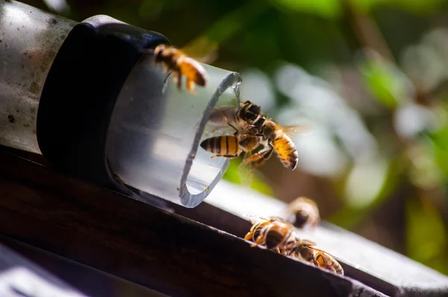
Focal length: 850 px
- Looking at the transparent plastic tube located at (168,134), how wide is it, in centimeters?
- 2.1 cm
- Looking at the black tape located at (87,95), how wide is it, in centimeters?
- 1.5 cm
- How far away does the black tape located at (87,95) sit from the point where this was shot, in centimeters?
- 12.4 cm
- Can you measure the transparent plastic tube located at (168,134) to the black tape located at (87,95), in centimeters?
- 1.3 cm
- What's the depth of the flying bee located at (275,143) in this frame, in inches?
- 6.7 in
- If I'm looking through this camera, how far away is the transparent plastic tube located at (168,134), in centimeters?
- 12.7 cm
